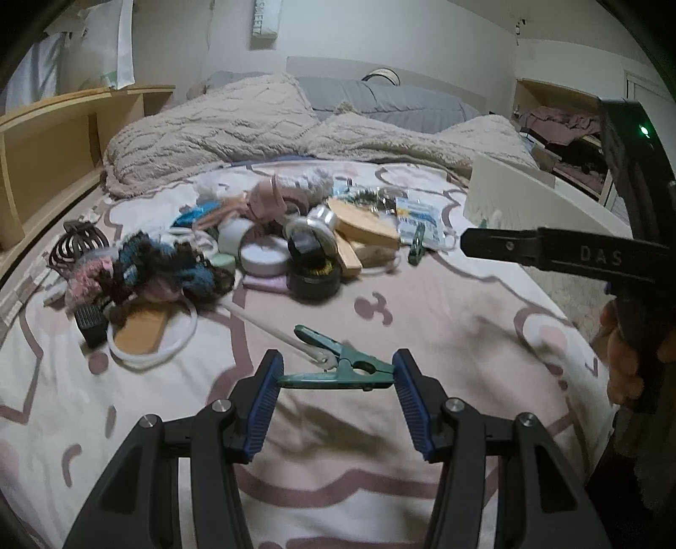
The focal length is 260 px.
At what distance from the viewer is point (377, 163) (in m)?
0.55

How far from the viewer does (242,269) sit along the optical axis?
0.24 meters

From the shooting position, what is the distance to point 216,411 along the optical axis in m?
0.07

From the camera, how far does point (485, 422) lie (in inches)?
2.51

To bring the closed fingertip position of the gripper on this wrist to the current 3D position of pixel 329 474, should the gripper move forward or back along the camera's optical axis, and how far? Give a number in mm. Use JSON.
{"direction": "back", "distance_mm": 21}

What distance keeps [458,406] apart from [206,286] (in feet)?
0.61

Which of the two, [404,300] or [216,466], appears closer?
[216,466]

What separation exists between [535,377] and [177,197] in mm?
524

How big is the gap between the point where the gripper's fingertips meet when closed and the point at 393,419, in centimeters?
5.4

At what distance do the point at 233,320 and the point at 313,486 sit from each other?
5.28 inches

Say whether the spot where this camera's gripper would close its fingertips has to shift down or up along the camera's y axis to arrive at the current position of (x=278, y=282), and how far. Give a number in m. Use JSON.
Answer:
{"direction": "up", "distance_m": 0.041}

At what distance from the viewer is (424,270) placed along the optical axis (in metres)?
0.26

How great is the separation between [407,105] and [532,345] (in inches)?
38.79

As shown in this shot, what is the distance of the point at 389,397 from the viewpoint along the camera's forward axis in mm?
148

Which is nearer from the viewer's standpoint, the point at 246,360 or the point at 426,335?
the point at 246,360

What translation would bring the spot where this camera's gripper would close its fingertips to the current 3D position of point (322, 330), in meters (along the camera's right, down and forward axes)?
(-0.009, -0.004, 0.060)

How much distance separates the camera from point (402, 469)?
11.3 cm

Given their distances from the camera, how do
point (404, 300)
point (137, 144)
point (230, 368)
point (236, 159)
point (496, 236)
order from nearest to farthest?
point (496, 236) < point (230, 368) < point (404, 300) < point (137, 144) < point (236, 159)

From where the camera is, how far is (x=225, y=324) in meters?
0.18

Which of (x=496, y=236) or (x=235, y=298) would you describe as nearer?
(x=496, y=236)

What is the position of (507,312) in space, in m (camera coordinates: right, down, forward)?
(0.167, 0.022, 0.213)

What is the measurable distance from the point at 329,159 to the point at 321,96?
0.44 m

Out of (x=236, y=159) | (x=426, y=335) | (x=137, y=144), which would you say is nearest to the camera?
(x=426, y=335)

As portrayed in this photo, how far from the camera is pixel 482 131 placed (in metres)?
0.60

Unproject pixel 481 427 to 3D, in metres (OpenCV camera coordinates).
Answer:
(0.043, 0.041, 0.060)

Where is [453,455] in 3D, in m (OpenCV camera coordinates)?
(0.031, 0.043, 0.053)

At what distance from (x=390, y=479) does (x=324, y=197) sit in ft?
0.92
